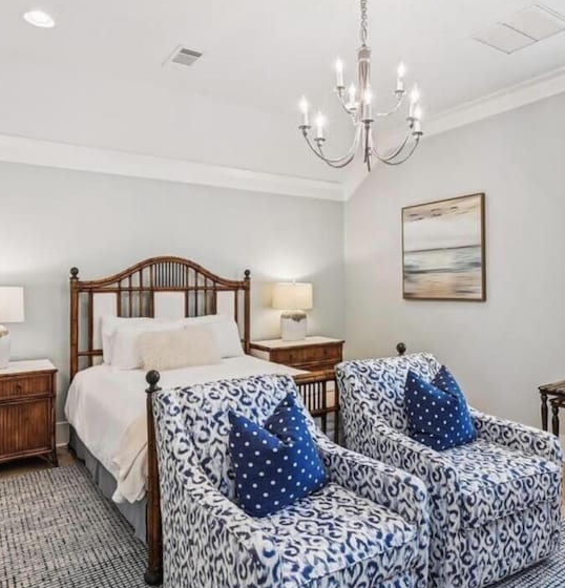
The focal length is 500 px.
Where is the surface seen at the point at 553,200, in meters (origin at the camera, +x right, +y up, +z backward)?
(2.04, 0.71, -3.68)

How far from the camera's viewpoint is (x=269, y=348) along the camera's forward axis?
15.2 feet

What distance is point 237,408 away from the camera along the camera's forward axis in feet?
7.00

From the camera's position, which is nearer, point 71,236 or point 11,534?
point 11,534

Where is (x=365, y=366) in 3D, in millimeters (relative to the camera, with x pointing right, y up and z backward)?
(454, -395, -2701)

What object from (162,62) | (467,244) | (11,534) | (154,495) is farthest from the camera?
(467,244)

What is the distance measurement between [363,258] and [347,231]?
0.43 meters

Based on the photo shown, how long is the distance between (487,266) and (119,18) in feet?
10.8

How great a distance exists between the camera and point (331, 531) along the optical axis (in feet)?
5.64

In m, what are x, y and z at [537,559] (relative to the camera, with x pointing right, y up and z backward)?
(1.16, -1.20, -2.28)

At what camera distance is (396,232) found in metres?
5.01

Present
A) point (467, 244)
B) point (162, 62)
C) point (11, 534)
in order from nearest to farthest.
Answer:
point (11, 534), point (162, 62), point (467, 244)

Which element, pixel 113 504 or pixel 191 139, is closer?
pixel 113 504

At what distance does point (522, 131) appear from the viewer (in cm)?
387

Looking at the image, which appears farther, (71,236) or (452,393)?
(71,236)

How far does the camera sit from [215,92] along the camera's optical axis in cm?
406

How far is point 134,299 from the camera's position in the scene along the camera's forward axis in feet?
14.1

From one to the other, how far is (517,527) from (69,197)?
379 centimetres

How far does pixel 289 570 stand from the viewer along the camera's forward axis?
152 centimetres

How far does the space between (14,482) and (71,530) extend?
0.90 metres

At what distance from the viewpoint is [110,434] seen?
2.77m

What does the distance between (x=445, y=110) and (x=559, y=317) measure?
6.66ft

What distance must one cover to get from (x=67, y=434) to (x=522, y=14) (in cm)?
435
